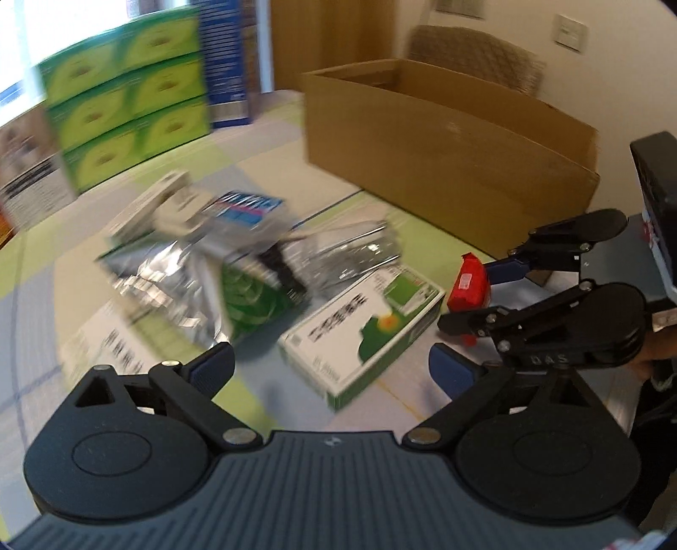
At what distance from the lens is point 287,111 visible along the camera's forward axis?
1.881ft

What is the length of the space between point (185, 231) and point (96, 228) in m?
0.16

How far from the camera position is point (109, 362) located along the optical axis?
0.17 m

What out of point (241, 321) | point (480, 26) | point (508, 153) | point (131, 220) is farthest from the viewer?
point (480, 26)

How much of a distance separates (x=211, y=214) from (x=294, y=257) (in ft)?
0.30

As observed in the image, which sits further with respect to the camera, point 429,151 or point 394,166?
point 394,166

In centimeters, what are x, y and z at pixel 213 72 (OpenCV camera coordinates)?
(-20.5, -33.8, 43.9)

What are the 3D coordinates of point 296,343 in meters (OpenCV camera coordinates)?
(-0.022, 0.045, 0.187)

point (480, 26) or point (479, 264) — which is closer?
point (479, 264)

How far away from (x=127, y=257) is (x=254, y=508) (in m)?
0.25

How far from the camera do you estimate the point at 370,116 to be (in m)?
0.30

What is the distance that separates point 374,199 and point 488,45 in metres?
0.69

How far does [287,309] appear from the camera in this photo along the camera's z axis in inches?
8.97

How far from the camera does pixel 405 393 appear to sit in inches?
7.56

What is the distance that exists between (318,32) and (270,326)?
0.78 meters

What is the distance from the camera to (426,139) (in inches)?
10.70

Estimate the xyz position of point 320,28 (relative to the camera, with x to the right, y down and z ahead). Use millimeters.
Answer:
(-31, -628, 647)

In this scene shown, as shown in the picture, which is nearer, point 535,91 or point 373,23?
point 535,91

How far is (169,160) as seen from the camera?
0.44 meters

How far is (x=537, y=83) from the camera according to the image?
0.62 m

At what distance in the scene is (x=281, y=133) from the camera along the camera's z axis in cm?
48.8

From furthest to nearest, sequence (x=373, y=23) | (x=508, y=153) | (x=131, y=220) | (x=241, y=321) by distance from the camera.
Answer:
(x=373, y=23) > (x=131, y=220) > (x=508, y=153) > (x=241, y=321)

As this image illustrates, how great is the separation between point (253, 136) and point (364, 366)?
0.44 meters
